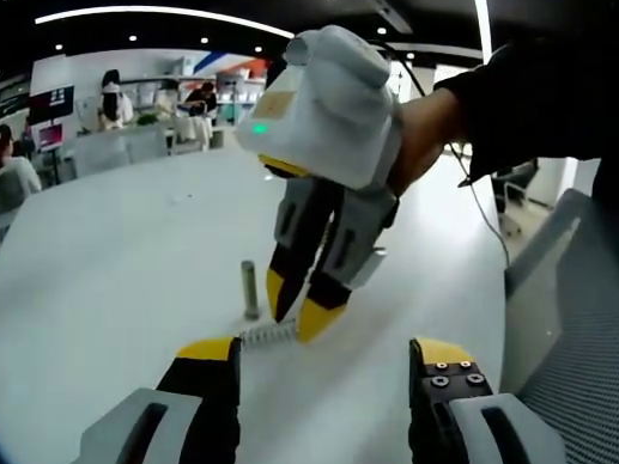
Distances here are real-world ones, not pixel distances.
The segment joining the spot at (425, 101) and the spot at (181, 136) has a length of 290.0 centimeters.
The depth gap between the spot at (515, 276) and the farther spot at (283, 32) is 352.1 centimeters.
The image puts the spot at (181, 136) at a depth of 243.0 centimeters.
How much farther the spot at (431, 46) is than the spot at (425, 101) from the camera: 317.8 centimeters.
